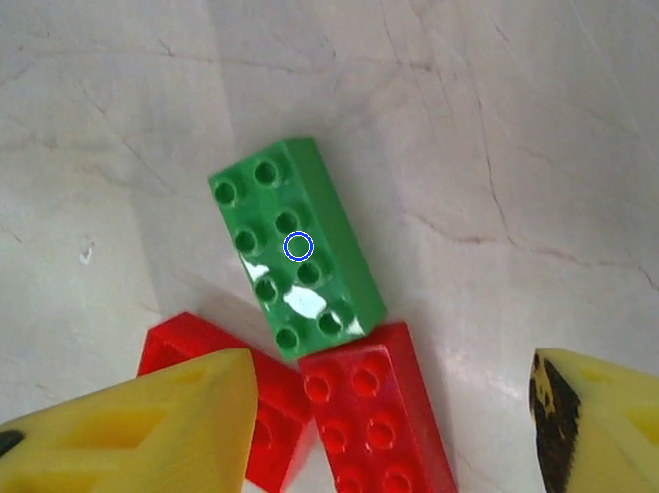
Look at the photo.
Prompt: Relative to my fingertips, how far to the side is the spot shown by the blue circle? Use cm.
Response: 2.7 centimetres to the left.

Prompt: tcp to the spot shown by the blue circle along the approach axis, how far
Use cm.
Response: Approx. 6.1 centimetres.

